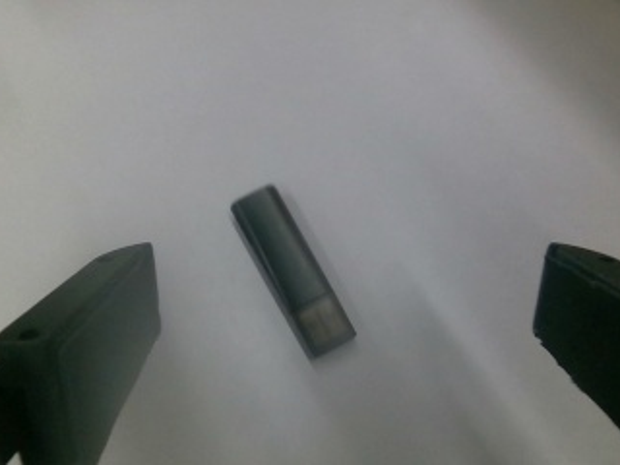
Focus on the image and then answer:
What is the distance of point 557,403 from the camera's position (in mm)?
128

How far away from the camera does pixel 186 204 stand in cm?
16.1

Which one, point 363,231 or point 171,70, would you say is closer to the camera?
point 363,231

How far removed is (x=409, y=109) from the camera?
17.3 centimetres

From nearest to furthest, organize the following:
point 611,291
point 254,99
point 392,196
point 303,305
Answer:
point 611,291 < point 303,305 < point 392,196 < point 254,99

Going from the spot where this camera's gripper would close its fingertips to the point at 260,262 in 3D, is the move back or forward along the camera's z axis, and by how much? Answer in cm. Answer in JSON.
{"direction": "forward", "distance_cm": 3.3}

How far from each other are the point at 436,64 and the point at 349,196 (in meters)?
0.074

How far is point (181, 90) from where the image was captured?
0.182m

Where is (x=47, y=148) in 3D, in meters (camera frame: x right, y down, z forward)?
(-0.109, -0.035, 0.173)

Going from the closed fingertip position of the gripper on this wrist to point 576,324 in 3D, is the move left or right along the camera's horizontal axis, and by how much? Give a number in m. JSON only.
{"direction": "right", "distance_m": 0.044}

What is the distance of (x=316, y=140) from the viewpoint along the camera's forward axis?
0.169 metres

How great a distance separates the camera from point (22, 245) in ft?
0.515

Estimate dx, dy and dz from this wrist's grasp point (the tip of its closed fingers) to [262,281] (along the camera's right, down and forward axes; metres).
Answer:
(-0.025, 0.011, 0.036)

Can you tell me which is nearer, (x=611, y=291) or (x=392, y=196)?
(x=611, y=291)

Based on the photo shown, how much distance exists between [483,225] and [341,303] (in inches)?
2.30

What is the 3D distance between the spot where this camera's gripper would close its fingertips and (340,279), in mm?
36

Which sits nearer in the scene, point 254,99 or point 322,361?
point 322,361

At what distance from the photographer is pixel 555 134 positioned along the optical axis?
165mm

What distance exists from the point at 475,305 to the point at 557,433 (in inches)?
1.70

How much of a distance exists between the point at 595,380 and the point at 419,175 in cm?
9.7

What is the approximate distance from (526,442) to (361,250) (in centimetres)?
7.7

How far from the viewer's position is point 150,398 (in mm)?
135

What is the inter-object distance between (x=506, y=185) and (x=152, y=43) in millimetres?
166

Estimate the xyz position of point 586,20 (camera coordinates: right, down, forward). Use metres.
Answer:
(0.123, -0.094, 0.186)

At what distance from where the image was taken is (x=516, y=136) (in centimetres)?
16.5

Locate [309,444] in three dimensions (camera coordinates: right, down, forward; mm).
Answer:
(0, 65, 128)

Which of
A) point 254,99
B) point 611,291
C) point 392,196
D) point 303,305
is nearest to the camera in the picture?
point 611,291
